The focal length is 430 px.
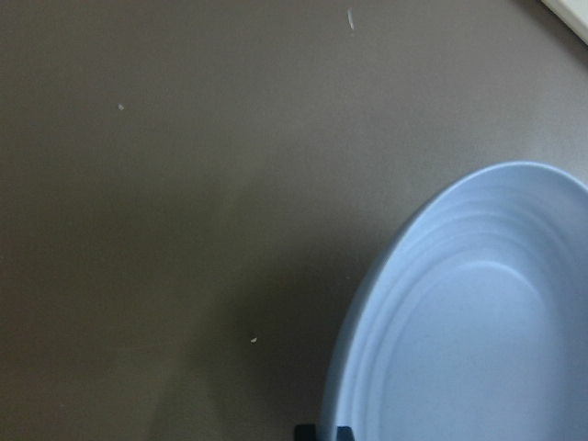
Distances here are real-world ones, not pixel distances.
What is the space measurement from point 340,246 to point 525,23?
0.216 meters

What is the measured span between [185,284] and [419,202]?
0.137 metres

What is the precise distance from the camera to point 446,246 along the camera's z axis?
7.70 inches

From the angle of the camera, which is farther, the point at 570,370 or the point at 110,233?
the point at 570,370

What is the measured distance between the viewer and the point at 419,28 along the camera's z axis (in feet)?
0.831

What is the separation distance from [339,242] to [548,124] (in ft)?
0.616

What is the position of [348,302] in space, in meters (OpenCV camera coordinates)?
(0.028, 0.041, 0.218)

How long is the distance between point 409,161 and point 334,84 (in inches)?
2.36

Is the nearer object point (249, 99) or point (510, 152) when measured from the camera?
point (249, 99)

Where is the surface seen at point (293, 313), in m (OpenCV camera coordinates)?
(0.000, 0.044, 0.205)

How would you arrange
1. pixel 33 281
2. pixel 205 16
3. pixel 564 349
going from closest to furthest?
pixel 33 281 < pixel 205 16 < pixel 564 349

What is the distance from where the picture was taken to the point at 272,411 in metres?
0.197

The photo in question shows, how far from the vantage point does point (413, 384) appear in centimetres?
19.6

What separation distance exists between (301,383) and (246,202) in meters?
0.090

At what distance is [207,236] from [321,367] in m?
0.085

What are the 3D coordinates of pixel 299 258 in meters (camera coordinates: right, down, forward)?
(0.003, 0.017, 0.209)

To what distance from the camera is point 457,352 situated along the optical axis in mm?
207

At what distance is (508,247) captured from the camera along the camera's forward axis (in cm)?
21.4

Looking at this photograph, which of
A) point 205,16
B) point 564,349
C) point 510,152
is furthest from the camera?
point 510,152

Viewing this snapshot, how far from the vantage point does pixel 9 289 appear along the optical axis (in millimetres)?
158

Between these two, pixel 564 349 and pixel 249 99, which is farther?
pixel 564 349

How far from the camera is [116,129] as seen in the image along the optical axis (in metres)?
0.178

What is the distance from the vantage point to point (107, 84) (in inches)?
7.04
